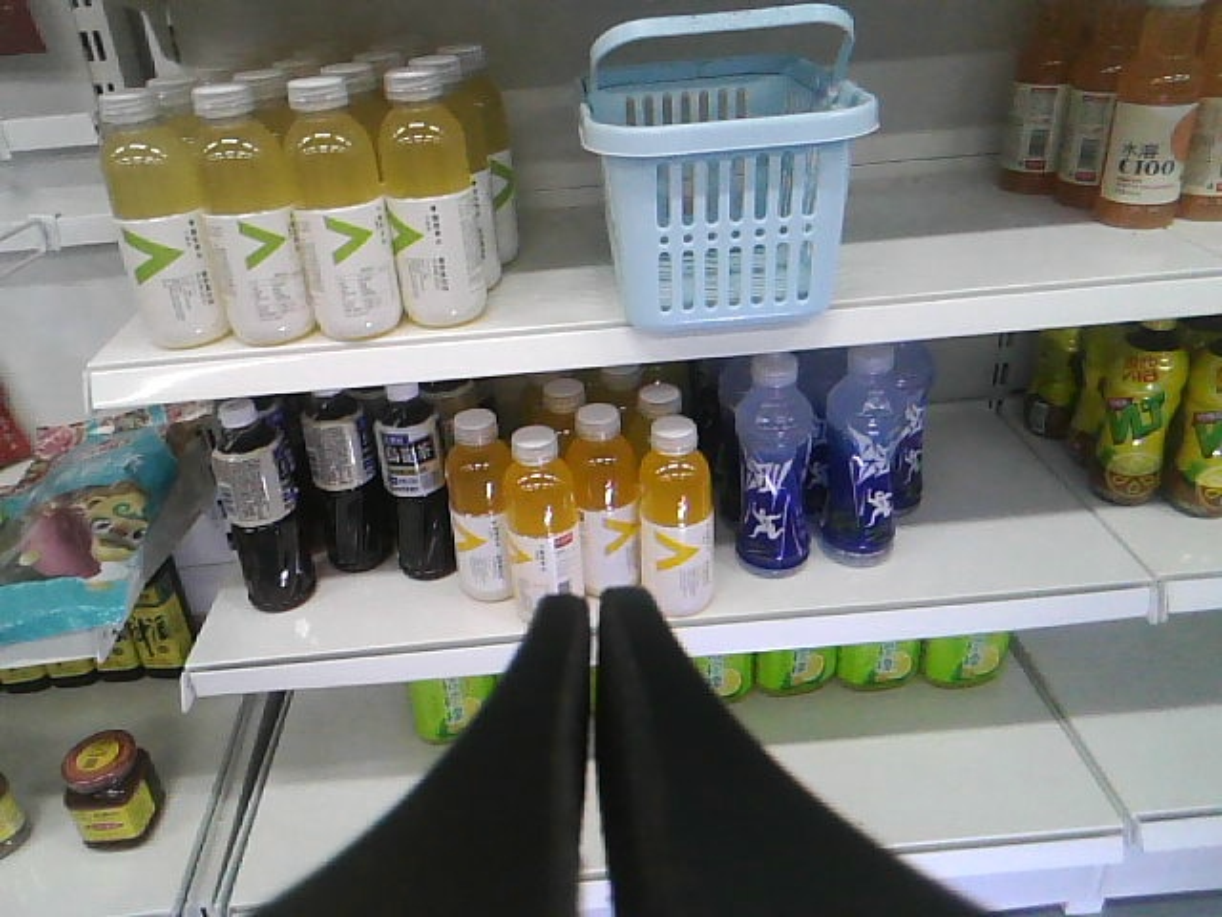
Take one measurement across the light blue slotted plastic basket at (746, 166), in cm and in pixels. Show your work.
Actual size ≈ 16.1 cm
Opposite edges: (603, 180), (848, 157)
Apparent size = √((848 - 603)² + (180 - 157)²) = 246 px
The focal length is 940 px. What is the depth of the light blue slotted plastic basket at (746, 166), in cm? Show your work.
Distance from the camera = focal length · actual size / apparent size = 940 · 16.1 / 246 = 61.5 cm
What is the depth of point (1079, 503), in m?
0.976
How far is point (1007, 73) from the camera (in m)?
0.980
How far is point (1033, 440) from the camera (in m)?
1.088
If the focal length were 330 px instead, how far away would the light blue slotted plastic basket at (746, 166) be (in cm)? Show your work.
Distance from the camera = focal length · actual size / apparent size = 330 · 16.1 / 246 = 21.6 cm
